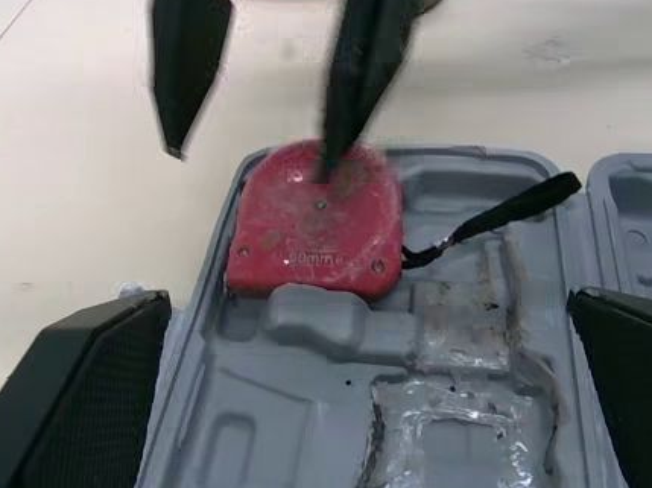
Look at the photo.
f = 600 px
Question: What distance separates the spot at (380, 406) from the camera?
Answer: approximately 0.179 m

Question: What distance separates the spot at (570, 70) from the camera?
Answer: approximately 0.289 m

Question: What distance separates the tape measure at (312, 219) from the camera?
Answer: approximately 0.213 m

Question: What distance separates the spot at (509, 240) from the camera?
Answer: approximately 0.212 m

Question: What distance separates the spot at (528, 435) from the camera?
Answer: approximately 0.168 m

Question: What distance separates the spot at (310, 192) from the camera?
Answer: approximately 0.221 m

